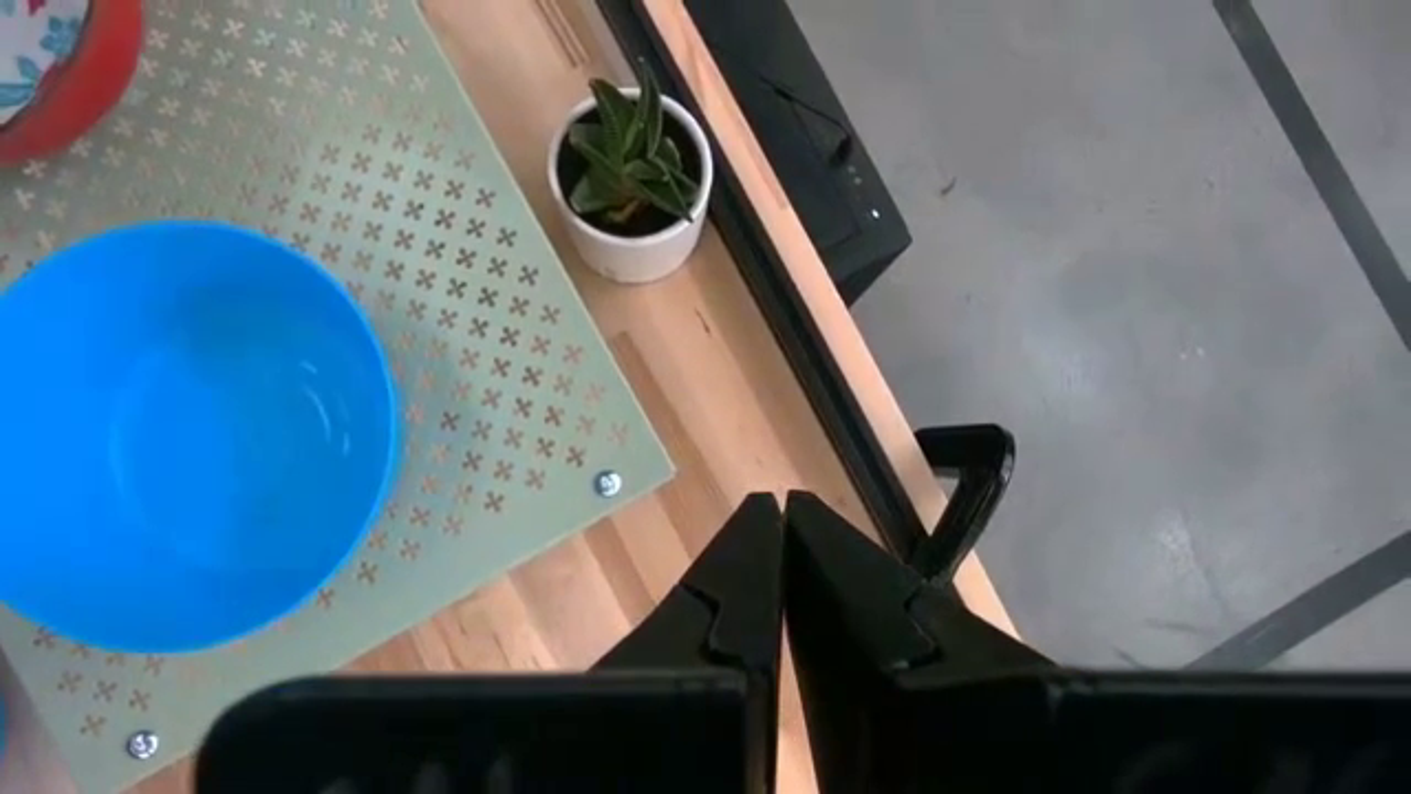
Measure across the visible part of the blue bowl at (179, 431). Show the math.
Actual size: about 11.9 cm
Edge pixels: (200, 221), (200, 649)
Size in the image = 649 - 221 = 428 px
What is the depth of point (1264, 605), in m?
1.280
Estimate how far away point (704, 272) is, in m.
0.400
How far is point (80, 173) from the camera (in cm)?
24.5
